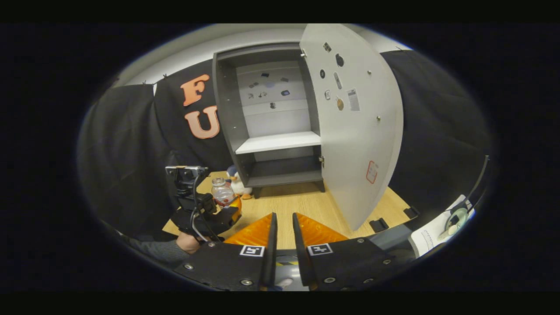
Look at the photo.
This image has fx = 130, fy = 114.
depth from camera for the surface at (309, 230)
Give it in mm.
103 mm
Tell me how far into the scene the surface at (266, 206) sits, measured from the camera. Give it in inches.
25.5 in
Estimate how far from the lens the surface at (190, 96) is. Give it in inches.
25.1 in
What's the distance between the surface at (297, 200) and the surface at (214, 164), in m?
0.768 m
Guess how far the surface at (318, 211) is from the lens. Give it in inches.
22.3 in
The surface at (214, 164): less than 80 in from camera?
yes
